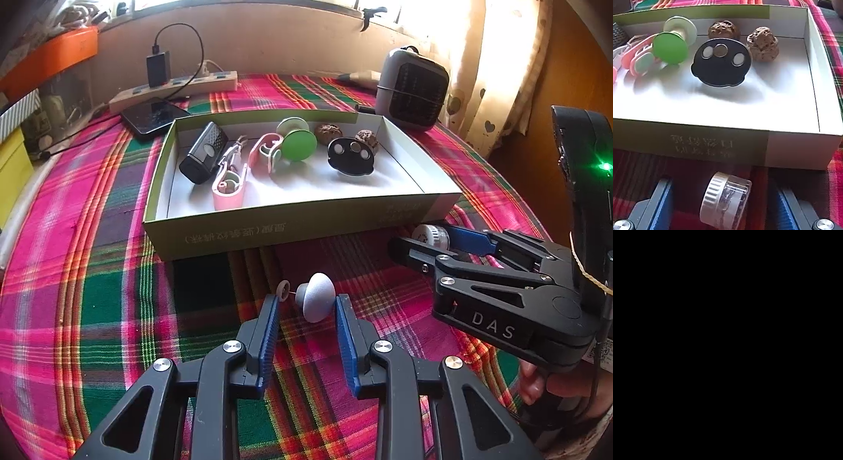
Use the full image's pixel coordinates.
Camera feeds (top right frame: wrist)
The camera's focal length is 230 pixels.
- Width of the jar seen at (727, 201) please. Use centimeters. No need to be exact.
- Maybe 2 cm.
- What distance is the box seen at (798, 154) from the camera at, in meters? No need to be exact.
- About 0.12 m.
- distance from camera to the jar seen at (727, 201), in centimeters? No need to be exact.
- Estimated at 10 cm.
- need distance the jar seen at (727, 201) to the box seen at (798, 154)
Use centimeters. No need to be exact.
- ~4 cm
